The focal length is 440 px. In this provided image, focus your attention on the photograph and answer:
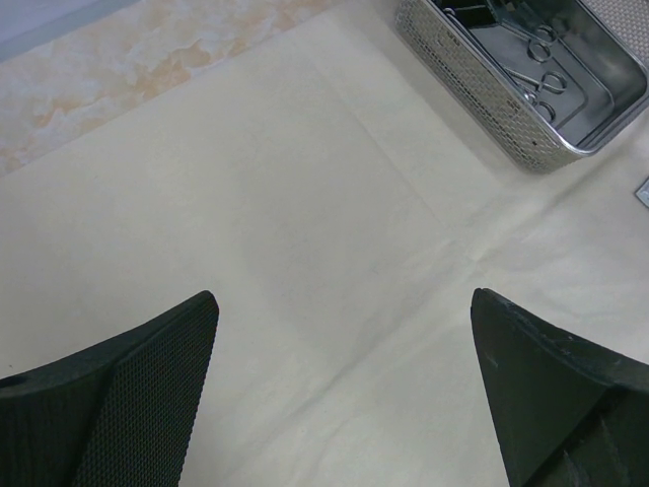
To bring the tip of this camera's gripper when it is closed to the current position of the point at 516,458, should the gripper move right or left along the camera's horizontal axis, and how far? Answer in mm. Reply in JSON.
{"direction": "right", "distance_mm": 42}

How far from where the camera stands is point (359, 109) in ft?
1.413

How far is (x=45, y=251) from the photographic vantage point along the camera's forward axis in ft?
1.172

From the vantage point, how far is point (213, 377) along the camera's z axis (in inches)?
13.65

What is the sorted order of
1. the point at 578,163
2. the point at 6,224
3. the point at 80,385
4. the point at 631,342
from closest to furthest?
the point at 80,385
the point at 6,224
the point at 631,342
the point at 578,163

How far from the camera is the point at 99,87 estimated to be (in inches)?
15.85

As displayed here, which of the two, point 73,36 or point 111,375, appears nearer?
point 111,375

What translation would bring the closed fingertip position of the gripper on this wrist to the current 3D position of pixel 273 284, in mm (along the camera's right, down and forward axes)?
(-49, 15, 224)

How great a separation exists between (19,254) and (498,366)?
37.4cm

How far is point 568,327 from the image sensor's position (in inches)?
15.61

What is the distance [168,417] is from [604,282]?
437mm

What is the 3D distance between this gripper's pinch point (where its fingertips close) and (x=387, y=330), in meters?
0.237

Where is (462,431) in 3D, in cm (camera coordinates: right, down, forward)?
(11.6, 15.7, 35.9)

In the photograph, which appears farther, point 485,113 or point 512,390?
point 485,113

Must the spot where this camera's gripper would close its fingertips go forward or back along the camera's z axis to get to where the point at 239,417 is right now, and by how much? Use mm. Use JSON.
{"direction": "forward", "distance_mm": 192}

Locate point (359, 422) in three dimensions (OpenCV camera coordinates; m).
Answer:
(0.029, 0.144, 0.351)

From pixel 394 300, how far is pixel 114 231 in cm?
24.3

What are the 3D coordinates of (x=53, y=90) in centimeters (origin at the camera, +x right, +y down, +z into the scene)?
(-24.0, -13.5, 39.6)

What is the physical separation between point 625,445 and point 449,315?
32.8 cm

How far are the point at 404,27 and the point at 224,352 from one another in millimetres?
361

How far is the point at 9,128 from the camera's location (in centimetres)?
38.2

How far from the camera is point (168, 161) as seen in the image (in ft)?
1.282

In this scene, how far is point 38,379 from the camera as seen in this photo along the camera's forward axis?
0.077 metres

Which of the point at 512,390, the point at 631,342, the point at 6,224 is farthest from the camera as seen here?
the point at 631,342

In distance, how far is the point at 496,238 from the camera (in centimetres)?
41.1

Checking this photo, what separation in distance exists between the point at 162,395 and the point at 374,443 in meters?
0.284

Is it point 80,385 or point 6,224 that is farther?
point 6,224
